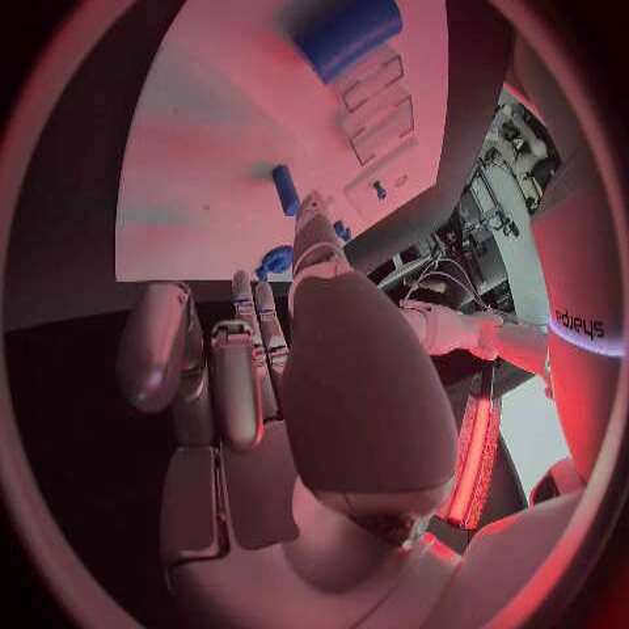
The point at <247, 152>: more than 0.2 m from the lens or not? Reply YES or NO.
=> NO
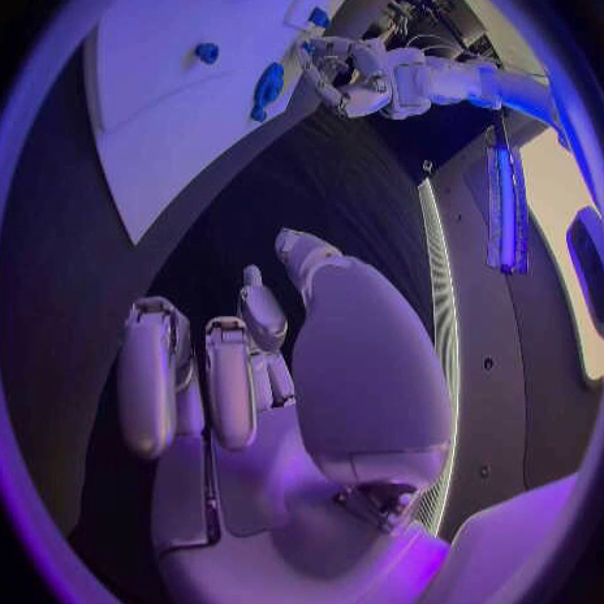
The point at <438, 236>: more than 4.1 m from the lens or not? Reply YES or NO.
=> NO
